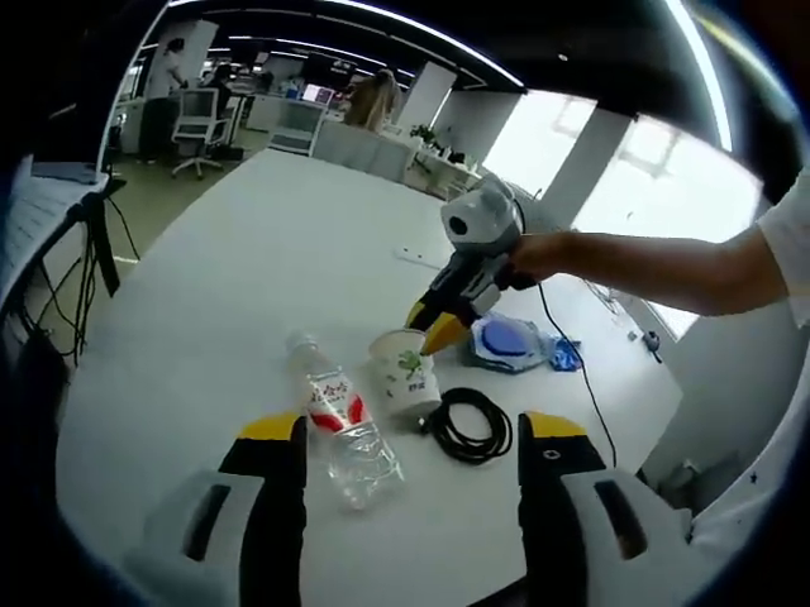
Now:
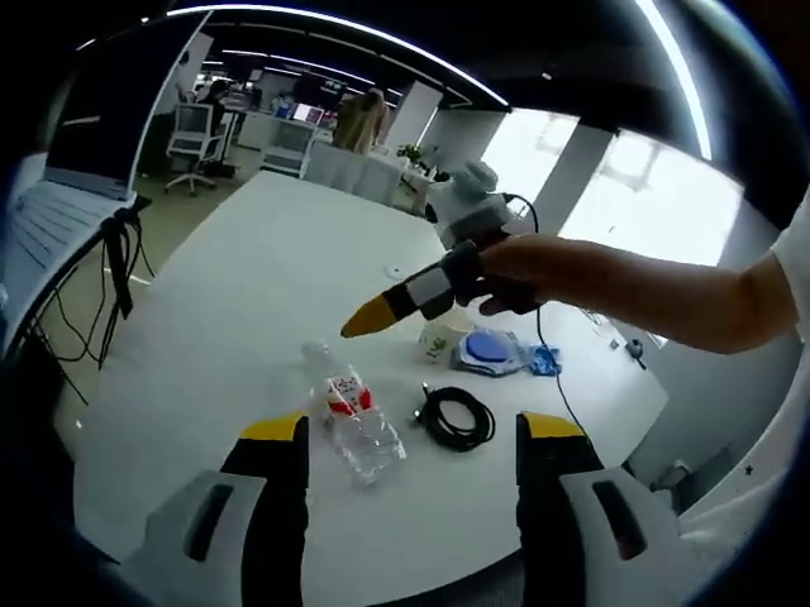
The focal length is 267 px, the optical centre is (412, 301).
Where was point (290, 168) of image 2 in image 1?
[298, 148]
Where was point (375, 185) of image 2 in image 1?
[387, 164]
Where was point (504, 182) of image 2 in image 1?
[519, 165]
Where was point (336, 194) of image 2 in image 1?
[343, 172]
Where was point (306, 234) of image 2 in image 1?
[308, 213]
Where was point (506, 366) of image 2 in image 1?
[526, 360]
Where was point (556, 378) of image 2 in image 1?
[580, 374]
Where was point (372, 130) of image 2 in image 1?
[384, 109]
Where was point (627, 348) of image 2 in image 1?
[643, 340]
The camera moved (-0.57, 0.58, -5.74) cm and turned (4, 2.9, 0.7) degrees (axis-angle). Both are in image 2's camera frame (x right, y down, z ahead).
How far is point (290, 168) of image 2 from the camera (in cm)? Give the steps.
Match in image 1: (298, 148)
Lens distortion: too large to triangulate
Estimated depth ~ 212.2 cm
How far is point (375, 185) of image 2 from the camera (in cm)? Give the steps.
Match in image 1: (387, 164)
Lens distortion: too large to triangulate
Estimated depth ~ 116.4 cm
